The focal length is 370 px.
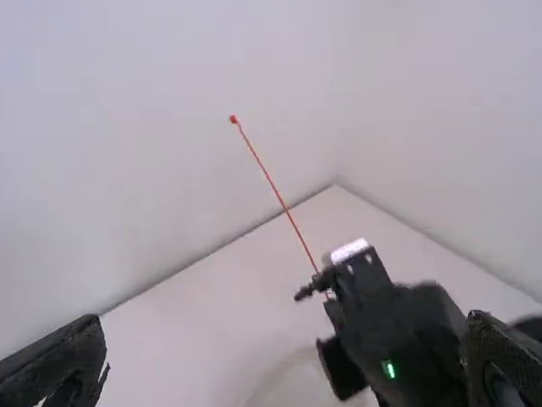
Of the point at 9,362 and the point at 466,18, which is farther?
the point at 466,18

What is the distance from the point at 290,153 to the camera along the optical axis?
81.9 cm

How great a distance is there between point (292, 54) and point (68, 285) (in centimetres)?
52.4

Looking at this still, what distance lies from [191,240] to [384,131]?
0.582m

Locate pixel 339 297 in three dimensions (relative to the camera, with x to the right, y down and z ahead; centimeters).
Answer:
(5.8, 8.0, 30.7)

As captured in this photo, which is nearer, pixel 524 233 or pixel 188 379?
pixel 188 379

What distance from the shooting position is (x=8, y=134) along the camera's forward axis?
375 mm

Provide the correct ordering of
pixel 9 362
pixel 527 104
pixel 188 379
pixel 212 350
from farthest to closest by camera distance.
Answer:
pixel 527 104 → pixel 212 350 → pixel 188 379 → pixel 9 362

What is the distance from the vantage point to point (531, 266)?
825mm

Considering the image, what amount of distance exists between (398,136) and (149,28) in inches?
27.28

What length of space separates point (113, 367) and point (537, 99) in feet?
2.979

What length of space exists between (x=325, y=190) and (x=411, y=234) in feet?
0.870

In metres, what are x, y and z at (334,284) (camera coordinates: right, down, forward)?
(0.054, 0.069, 0.310)

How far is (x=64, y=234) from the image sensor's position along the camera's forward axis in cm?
48.4

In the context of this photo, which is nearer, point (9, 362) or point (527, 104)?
point (9, 362)

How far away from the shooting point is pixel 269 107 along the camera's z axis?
2.238 feet

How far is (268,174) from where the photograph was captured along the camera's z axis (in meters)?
0.794

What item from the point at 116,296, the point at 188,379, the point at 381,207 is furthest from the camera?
the point at 381,207

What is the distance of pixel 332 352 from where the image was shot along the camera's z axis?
30.7 centimetres

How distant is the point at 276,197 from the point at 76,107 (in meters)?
0.517

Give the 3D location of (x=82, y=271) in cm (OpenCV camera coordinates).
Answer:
(-27.4, 9.9, 53.6)

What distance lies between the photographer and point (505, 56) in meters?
0.731

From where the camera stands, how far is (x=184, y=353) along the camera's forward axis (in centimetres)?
56.0
